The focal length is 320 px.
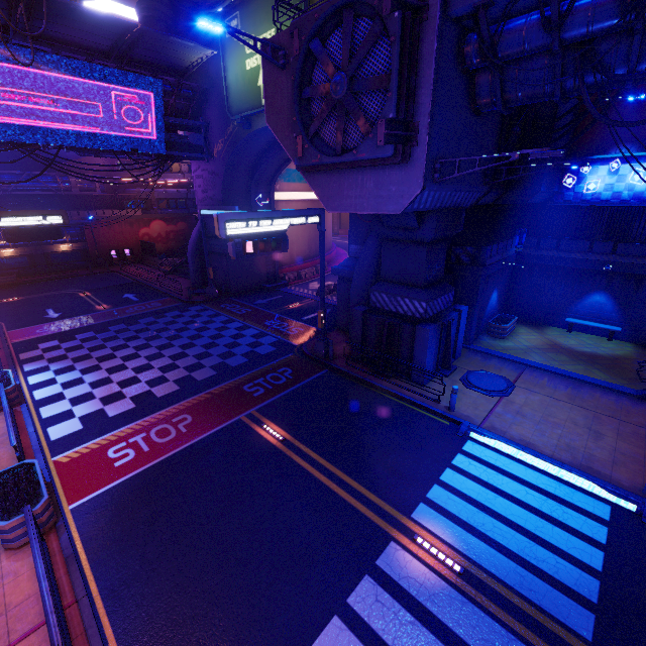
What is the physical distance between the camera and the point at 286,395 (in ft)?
45.4

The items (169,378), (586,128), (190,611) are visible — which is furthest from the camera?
(169,378)

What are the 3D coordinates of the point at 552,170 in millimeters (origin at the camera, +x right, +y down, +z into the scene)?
(14530, -9676, 20438)

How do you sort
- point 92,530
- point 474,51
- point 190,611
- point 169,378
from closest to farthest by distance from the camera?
point 190,611
point 92,530
point 474,51
point 169,378

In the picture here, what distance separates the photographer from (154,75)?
20.4 metres

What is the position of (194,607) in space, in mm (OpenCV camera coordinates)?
(-2661, 5876, 6680)

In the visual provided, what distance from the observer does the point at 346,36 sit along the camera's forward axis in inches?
364

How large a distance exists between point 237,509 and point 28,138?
2247cm

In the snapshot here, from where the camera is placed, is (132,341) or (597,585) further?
(132,341)

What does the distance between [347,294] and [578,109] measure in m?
20.0

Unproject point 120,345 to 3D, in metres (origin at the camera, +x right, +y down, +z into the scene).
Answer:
(-11.78, 1.32, 18.80)

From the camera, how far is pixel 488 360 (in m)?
16.1

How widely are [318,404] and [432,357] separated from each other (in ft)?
17.3

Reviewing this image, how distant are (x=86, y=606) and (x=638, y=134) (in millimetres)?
33045

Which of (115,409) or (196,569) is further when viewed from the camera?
(115,409)

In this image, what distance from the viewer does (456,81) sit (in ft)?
31.5

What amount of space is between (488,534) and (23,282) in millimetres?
44095

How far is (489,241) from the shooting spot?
1662cm

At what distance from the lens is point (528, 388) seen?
13.8 m

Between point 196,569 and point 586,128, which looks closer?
point 196,569

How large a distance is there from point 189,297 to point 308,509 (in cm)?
2208

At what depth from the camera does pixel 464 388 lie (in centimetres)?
1384

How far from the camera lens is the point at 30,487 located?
327 inches
